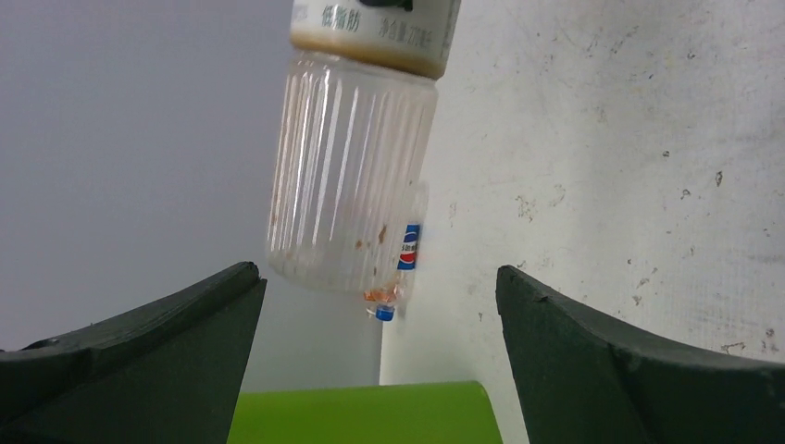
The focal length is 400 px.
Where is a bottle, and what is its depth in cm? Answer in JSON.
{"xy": [368, 60], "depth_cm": 11.6}
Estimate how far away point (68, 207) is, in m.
0.55
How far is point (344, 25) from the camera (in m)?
0.11
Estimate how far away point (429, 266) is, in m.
0.64
